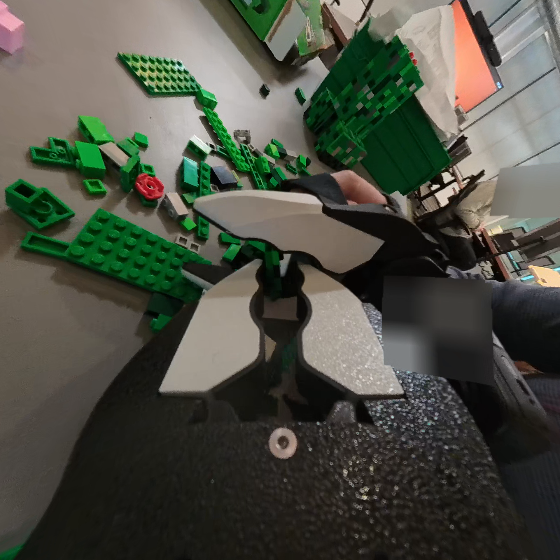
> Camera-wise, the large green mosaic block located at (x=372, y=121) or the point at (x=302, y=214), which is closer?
The point at (x=302, y=214).
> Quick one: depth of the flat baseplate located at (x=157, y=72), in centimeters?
19.3 cm.
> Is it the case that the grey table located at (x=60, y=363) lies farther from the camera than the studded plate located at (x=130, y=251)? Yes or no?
No.
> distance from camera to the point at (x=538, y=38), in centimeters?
440.6 cm.
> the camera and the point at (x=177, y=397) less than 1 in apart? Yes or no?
No.
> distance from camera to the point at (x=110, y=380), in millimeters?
104 mm.
